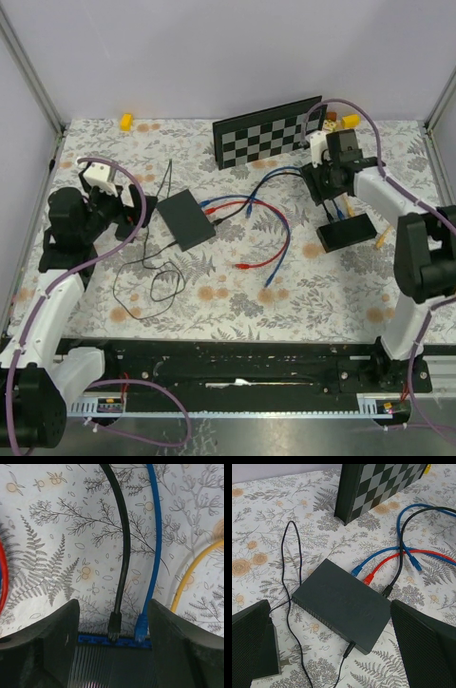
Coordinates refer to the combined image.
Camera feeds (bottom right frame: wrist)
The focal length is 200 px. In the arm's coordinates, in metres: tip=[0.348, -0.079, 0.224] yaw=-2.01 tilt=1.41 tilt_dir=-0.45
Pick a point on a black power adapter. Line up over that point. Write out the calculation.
Black power adapter: at (269, 650)
Spot straight below the gripper: (318, 654)
Offset right in the picture ≈ -0.071 m
Offset up in the picture ≈ -0.002 m
Picture right, in the arm's axes = (cos(yaw), sin(yaw)) = (cos(-2.01), sin(-2.01)) = (-0.425, -0.905)
Picture up, in the arm's axes = (-sin(yaw), cos(yaw)) = (0.905, -0.425)
Move = offset right × picture right + offset up × picture up = -0.071 × (-0.425, -0.905) + (-0.002) × (0.905, -0.425) = (0.028, 0.065) m
Target = tip + move = (0.348, -0.079) + (0.028, 0.065) = (0.376, -0.014) m
Distance to move = √(0.028² + 0.065²) = 0.071 m
Already lined up (within 0.02 m)? 0.071 ≥ 0.02, so no
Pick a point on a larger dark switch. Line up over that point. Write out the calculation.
Larger dark switch: at (345, 603)
Spot straight below the gripper: (318, 654)
Offset right in the picture ≈ 0.043 m
Offset up in the picture ≈ 0.080 m
Picture right, in the arm's axes = (cos(yaw), sin(yaw)) = (cos(-2.01), sin(-2.01)) = (-0.425, -0.905)
Picture up, in the arm's axes = (-sin(yaw), cos(yaw)) = (0.905, -0.425)
Move = offset right × picture right + offset up × picture up = 0.043 × (-0.425, -0.905) + 0.080 × (0.905, -0.425) = (0.054, -0.073) m
Target = tip + move = (0.348, -0.079) + (0.054, -0.073) = (0.402, -0.152) m
Distance to move = √(0.054² + (-0.073)²) = 0.091 m
Already lined up (within 0.02 m)? 0.091 ≥ 0.02, so no
